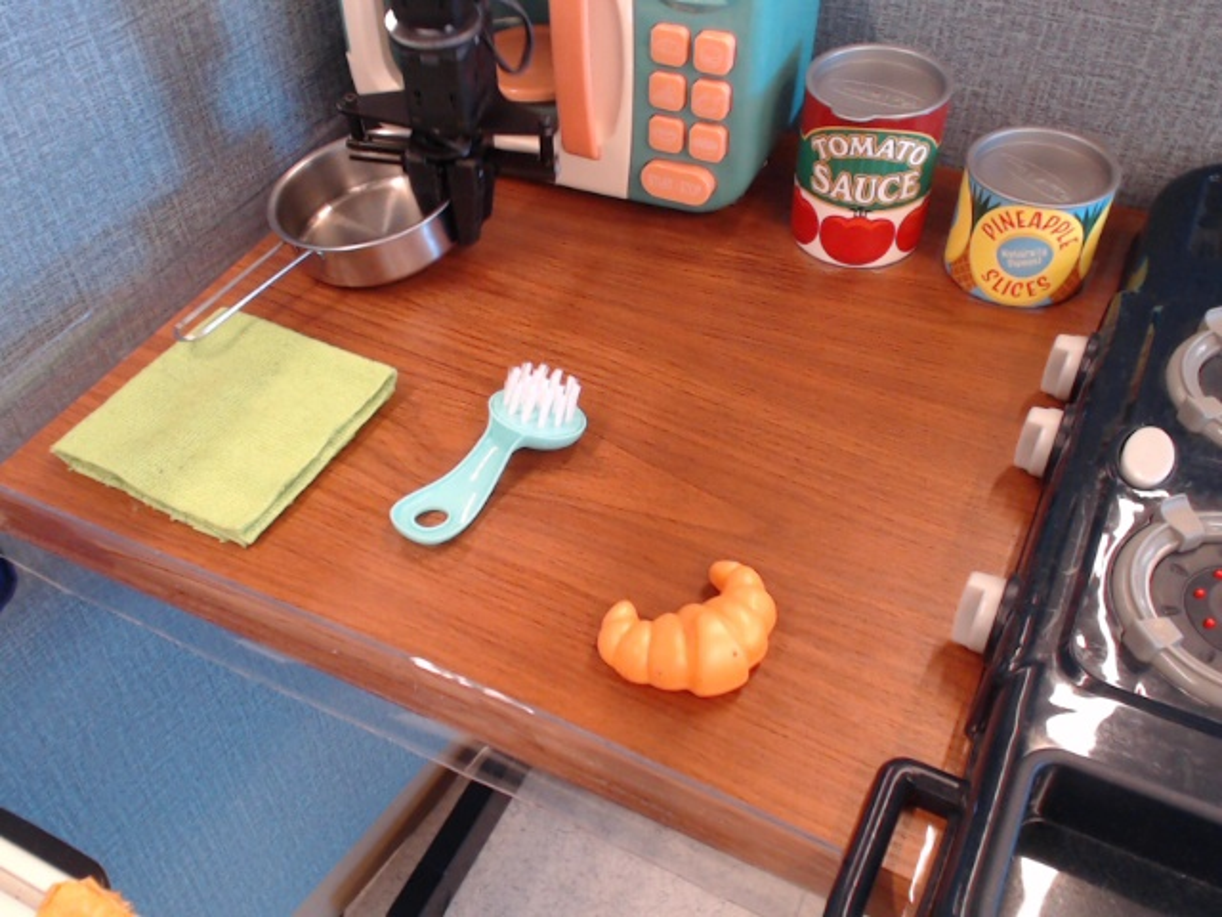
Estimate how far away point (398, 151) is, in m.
0.538
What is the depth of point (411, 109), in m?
0.511
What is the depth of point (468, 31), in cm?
47.9
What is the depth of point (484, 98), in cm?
52.6
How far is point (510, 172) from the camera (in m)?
0.532
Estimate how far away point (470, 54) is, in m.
0.498
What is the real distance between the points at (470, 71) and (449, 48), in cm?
2.5
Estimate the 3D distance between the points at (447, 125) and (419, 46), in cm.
4.3
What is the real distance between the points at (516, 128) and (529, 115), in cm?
1.2
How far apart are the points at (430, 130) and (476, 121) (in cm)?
2.1
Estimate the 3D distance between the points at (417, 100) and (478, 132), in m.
0.029
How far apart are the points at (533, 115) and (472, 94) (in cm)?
2.8
